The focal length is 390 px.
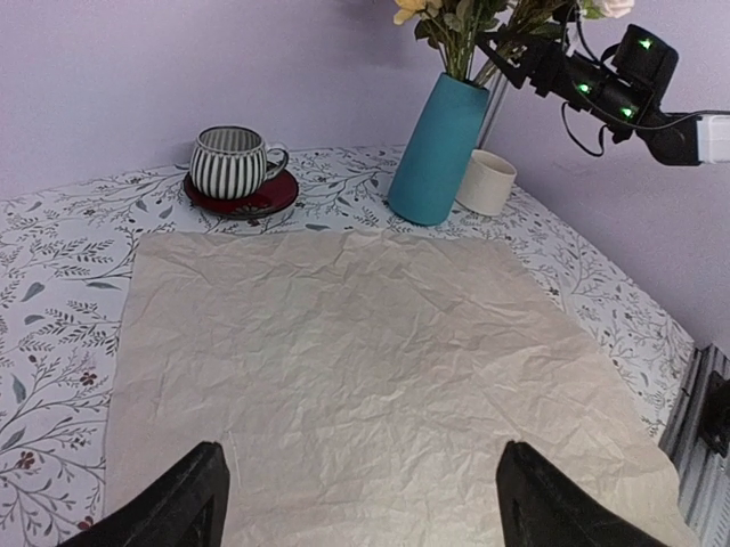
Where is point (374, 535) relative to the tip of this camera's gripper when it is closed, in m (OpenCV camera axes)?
(0.009, 0.136, 0.136)

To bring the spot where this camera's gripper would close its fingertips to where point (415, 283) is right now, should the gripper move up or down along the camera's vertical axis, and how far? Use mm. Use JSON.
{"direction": "up", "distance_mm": 35}

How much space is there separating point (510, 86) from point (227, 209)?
0.73m

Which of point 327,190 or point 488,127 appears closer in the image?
point 327,190

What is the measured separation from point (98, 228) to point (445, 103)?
17.97 inches

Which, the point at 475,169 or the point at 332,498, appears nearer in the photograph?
the point at 332,498

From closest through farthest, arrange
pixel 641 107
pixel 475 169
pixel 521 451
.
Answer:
pixel 521 451, pixel 641 107, pixel 475 169

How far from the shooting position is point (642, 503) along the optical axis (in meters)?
0.26

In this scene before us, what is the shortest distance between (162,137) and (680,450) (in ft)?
2.72

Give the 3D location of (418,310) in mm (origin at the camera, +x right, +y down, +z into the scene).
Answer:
(62, 46, 423)

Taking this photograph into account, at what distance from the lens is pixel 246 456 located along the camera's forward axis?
0.844ft

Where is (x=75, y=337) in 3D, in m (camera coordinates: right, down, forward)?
(-0.258, 0.063, 0.282)

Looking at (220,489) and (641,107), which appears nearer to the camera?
(220,489)

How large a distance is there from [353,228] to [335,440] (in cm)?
29.9

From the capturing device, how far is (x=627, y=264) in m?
0.70

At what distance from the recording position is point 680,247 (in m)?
0.59

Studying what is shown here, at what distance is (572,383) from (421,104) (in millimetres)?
612

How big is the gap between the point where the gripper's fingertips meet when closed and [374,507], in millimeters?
195

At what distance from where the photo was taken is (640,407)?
390 millimetres

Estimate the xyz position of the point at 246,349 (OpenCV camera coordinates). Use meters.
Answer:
(-0.102, 0.072, 0.331)

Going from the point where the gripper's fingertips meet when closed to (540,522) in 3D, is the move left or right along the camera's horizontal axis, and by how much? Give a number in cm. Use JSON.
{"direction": "right", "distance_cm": 3.9}

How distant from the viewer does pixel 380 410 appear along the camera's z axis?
313 millimetres

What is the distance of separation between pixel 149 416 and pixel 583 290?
0.61 m

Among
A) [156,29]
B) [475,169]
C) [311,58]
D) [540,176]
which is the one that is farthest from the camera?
[540,176]

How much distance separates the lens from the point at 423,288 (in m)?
0.45

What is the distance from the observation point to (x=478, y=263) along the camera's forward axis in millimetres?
527

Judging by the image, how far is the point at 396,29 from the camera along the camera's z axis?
1.944 feet
